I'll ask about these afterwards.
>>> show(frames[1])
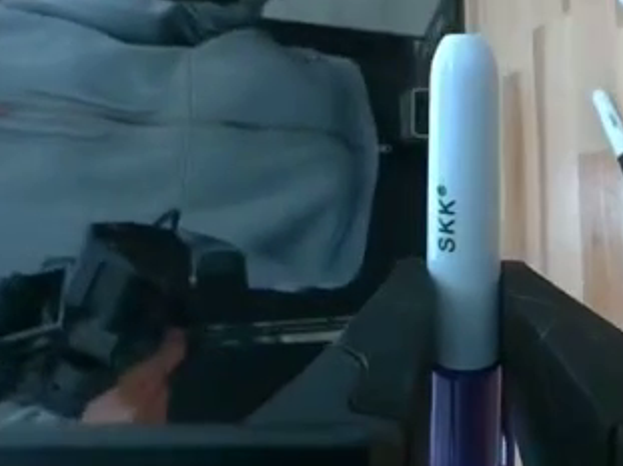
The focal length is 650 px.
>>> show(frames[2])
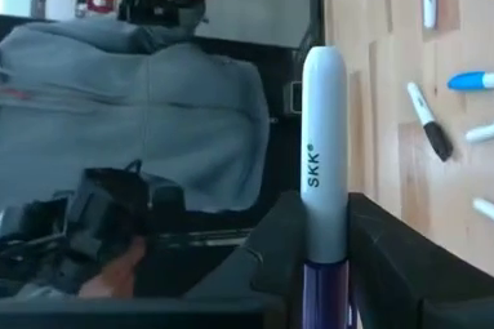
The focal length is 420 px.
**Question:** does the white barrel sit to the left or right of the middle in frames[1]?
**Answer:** right

